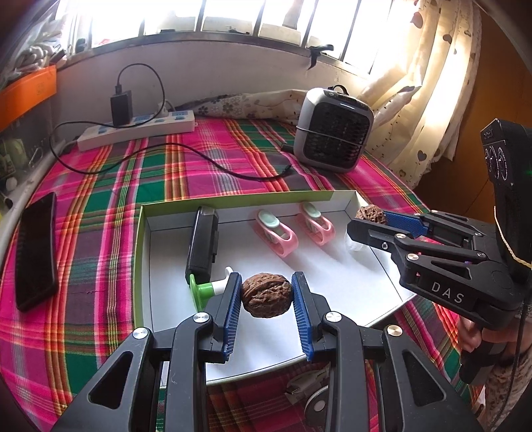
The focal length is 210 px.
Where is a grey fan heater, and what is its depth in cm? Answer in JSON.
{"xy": [334, 129], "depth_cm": 27.7}
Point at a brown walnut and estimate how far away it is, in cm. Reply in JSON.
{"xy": [266, 295], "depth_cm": 10.3}
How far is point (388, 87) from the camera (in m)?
0.416
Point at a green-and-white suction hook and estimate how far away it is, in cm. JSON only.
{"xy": [203, 289], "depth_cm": 12.7}
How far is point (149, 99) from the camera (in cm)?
35.8
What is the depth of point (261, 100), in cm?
40.6
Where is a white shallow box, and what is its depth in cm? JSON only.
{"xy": [349, 199], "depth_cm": 24.5}
